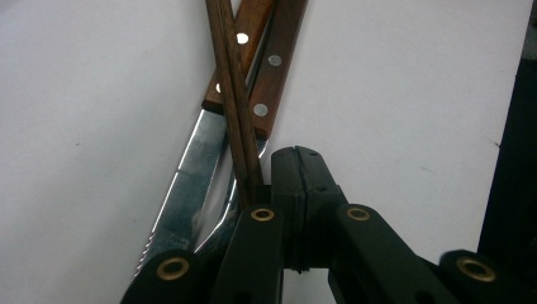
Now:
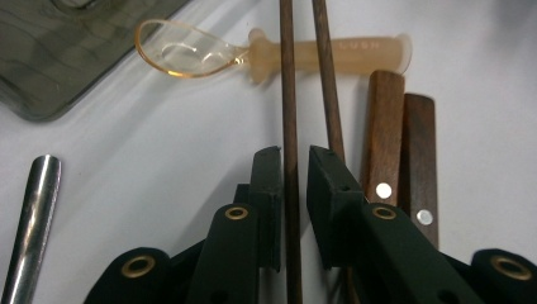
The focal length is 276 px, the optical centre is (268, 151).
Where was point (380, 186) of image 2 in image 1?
[240, 35]
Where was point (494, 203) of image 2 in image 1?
[356, 68]
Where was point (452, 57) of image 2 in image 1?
out of view
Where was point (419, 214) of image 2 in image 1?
[270, 58]
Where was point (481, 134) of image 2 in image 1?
[360, 17]
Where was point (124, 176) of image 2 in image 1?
[17, 28]
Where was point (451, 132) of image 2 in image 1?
[331, 13]
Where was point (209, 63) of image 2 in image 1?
out of view
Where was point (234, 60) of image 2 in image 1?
out of view
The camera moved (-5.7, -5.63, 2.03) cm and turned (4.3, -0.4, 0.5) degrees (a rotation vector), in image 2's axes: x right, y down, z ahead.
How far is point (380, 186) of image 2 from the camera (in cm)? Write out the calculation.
In image 1: (240, 35)
Lens distortion: small
With the camera's turn undone = (240, 35) rotated by (-4.3, 0.4, -0.5) degrees = (242, 59)
Shift in x = 242 - 380 = -138 px
Pixels from centre = 242 - 268 = -26 px
Depth = (focal length · move right - pixels from centre · move ahead) / shift = (276 · (-5.7) - (-26) · 2.03) / (-138) = (-1573.2 - (-52.78)) / (-138) = -1520.42 / (-138) = 11.0 cm
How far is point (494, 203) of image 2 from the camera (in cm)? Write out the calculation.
In image 1: (356, 68)
Lens distortion: small
With the camera's turn undone = (356, 68) rotated by (-4.3, 0.4, -0.5) degrees = (356, 89)
Shift in x = 356 - 494 = -138 px
Pixels from centre = 356 - 268 = 88 px
Depth = (focal length · move right - pixels from centre · move ahead) / shift = (276 · (-5.7) - 88 · 2.03) / (-138) = (-1573.2 - 178.64) / (-138) = -1751.84 / (-138) = 12.7 cm
